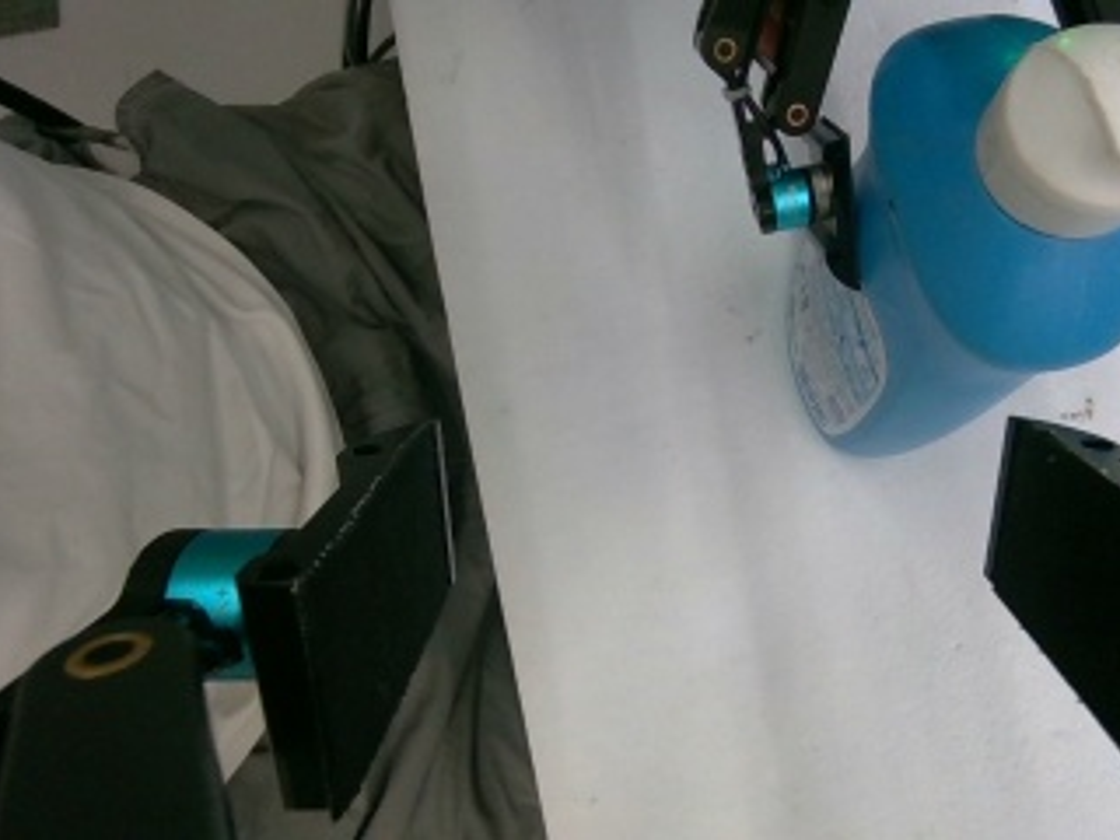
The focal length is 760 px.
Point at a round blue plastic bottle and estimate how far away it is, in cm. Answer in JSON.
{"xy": [992, 302], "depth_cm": 14.7}
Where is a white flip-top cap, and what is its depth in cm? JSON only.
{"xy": [1097, 138], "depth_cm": 11.7}
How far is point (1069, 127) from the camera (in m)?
0.12
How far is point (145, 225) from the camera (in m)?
0.33
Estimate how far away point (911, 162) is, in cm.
15.6
